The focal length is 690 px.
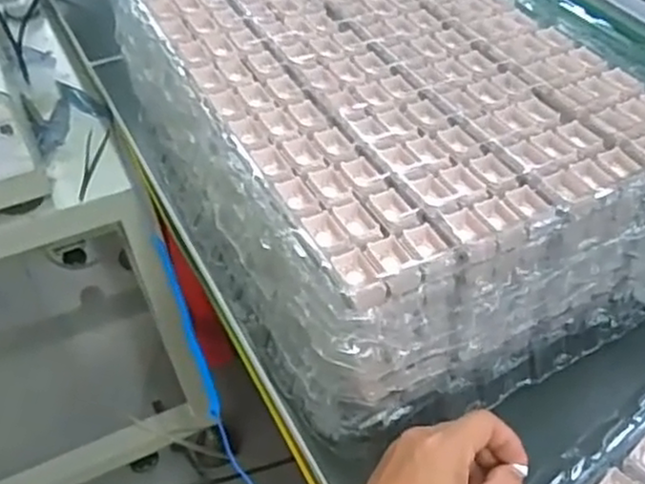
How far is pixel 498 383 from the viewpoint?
0.47 meters

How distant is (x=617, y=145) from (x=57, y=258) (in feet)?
4.35

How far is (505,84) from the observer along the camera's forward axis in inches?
21.80

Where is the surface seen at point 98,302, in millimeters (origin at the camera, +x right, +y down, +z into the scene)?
(-495, 139, 1600)

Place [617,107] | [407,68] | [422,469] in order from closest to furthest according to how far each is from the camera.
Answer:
1. [422,469]
2. [617,107]
3. [407,68]

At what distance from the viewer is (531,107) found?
523mm

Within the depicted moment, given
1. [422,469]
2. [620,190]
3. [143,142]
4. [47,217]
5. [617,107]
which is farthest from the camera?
[47,217]

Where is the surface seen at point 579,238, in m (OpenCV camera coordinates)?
(0.172, -0.002, 0.444)

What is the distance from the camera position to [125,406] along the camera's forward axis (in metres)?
1.41

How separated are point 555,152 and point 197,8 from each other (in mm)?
362

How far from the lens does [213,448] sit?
128.6 centimetres

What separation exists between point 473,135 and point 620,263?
0.14 metres

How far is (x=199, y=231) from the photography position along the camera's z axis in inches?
24.48

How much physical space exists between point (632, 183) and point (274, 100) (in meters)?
0.28

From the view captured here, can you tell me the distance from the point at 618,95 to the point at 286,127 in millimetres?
259

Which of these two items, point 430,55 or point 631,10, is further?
point 631,10

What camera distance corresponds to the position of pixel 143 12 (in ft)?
2.10

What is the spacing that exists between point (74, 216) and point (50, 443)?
0.73m

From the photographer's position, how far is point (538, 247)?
1.439 ft

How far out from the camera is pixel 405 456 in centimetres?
39.6

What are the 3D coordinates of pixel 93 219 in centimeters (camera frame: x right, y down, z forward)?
(-26.3, -2.5, 83.9)

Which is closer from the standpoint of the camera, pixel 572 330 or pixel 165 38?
pixel 572 330

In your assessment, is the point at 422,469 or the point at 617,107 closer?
the point at 422,469
